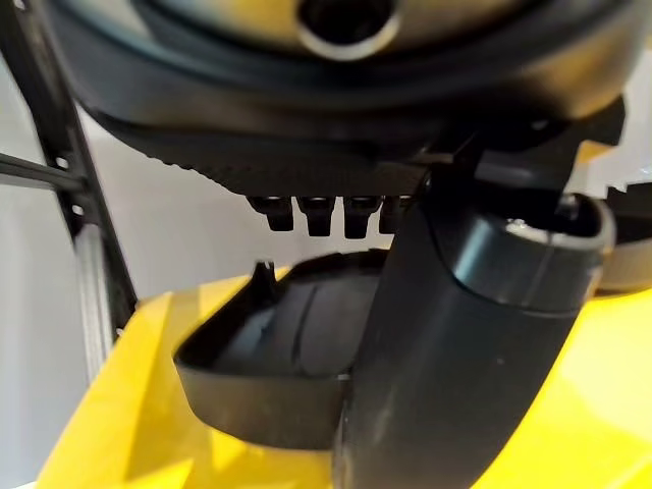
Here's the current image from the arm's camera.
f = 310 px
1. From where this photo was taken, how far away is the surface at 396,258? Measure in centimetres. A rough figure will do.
6 cm
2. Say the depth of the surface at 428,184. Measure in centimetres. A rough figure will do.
6 cm
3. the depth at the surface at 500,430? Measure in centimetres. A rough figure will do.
6 cm
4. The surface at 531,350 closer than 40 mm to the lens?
nope
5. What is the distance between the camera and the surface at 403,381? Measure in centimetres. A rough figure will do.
6 cm
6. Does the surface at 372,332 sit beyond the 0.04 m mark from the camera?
yep
